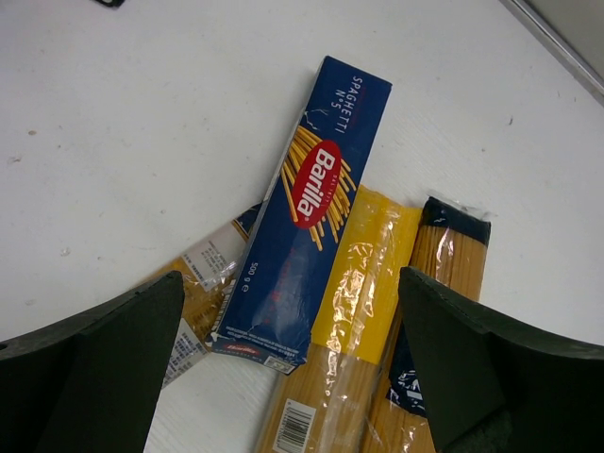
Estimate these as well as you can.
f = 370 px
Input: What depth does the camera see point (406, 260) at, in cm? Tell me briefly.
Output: From the lens, point (406, 260) is about 33.9 centimetres away.
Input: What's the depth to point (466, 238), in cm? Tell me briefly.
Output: The camera is separated from point (466, 238) by 34.2 centimetres.
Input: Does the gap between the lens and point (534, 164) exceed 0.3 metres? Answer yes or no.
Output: Yes
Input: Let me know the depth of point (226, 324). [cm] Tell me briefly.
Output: The estimated depth of point (226, 324) from the camera is 25.8 centimetres.
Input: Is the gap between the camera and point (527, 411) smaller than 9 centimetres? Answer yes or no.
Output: Yes
